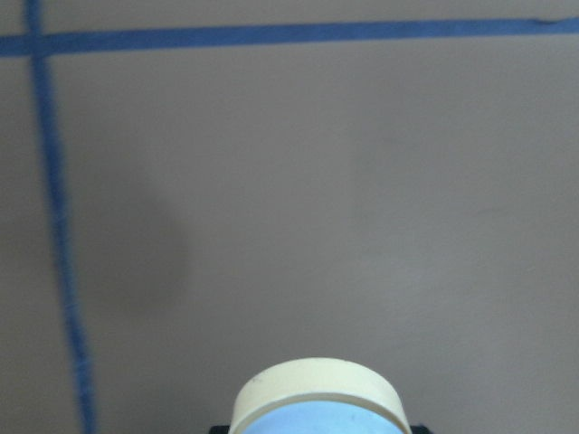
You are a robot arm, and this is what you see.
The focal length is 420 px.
lens-to-point column 157, row 269 distance (millimetres):
238
point column 396, row 316 camera depth (millimetres):
283
point column 517, row 24/point column 91, row 326 farther from lens:
point column 517, row 24
point column 517, row 108 camera range (millimetres):
282
